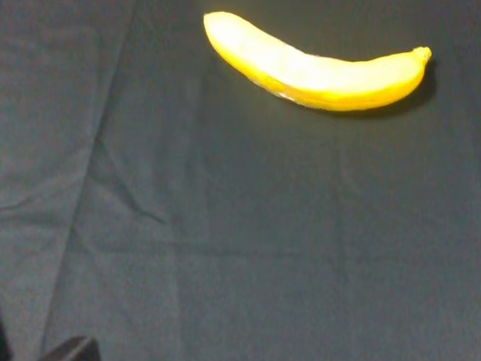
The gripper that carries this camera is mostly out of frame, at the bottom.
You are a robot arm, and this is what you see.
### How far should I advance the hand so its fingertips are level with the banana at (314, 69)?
33.6 cm.

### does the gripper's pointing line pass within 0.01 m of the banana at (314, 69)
No.

